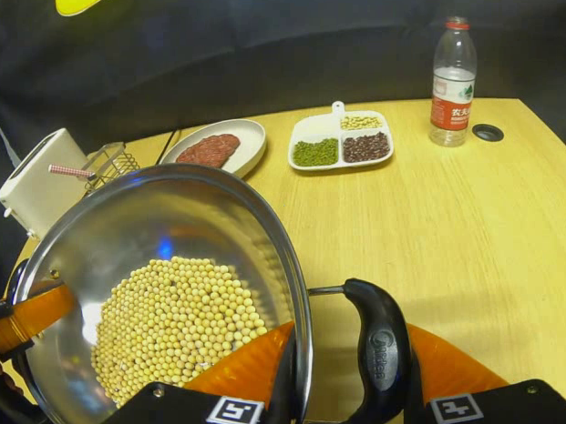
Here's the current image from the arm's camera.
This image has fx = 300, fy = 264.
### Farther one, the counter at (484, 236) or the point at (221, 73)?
the point at (221, 73)

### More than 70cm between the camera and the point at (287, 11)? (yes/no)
no

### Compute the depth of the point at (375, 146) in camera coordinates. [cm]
approximately 40.4cm

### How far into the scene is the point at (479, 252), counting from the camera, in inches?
approximately 9.8in

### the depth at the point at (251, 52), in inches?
approximately 18.8in

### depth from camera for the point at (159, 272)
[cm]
approximately 23.4cm

